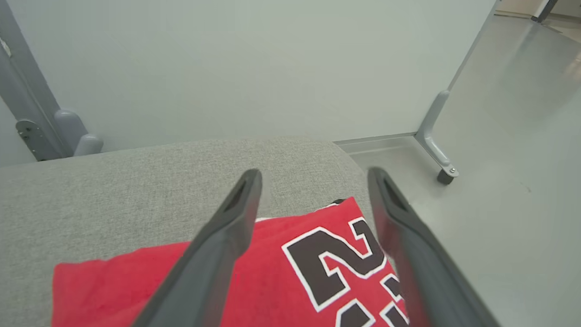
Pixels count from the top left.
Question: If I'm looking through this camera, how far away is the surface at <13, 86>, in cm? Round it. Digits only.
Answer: 46

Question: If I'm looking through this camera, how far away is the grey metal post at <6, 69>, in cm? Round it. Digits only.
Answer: 44

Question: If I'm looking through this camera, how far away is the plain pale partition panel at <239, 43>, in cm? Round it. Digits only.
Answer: 54

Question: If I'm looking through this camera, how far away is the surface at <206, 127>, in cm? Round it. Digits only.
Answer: 65

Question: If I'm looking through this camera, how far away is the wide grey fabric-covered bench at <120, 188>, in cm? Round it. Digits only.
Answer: 26

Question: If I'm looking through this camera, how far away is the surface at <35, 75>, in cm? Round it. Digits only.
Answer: 46

